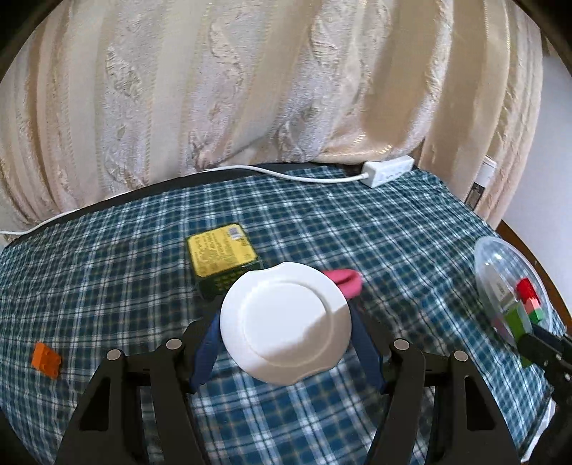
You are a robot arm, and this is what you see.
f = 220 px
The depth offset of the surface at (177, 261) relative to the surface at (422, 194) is -16 centimetres.
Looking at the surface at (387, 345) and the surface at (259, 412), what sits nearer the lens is the surface at (387, 345).
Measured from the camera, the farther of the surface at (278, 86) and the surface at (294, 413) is the surface at (278, 86).
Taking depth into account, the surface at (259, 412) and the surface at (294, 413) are 3 centimetres apart.
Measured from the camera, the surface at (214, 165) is 38 centimetres away.
